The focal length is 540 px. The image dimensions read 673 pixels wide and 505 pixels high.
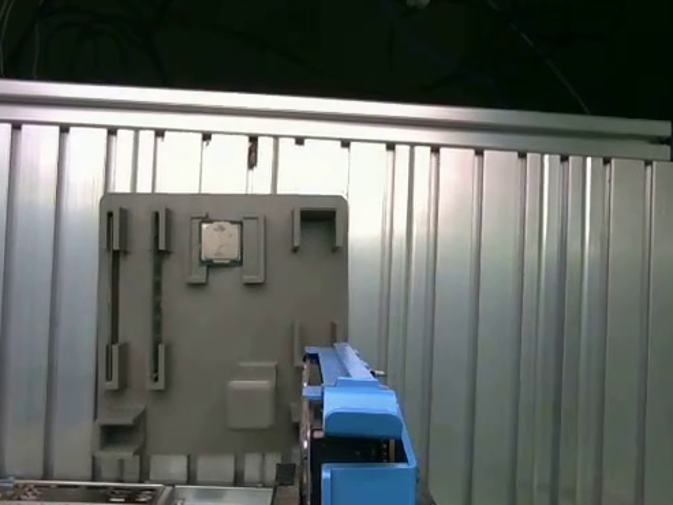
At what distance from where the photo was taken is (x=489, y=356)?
0.477 m

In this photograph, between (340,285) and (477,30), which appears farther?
(477,30)

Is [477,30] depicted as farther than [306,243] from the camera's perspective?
Yes

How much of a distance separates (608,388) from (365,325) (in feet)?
0.752

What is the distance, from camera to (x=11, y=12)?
1289 millimetres

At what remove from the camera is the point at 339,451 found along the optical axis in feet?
0.391

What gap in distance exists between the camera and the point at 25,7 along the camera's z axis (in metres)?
1.292

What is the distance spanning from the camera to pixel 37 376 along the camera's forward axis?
438 millimetres

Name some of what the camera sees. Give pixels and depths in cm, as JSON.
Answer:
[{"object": "disk", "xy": [363, 504], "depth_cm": 10.8}]

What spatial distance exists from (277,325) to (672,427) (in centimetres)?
37.1

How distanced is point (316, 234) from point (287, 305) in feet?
0.213

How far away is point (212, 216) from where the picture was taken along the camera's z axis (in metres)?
0.448

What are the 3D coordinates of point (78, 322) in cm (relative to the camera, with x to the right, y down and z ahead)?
(-21.7, 5.9, 44.4)

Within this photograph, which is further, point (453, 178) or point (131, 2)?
point (131, 2)

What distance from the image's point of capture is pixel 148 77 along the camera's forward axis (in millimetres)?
1302

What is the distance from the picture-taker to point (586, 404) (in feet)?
1.584

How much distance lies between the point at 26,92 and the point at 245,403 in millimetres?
320

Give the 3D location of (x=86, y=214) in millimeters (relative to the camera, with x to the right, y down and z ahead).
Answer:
(-212, -32, 452)
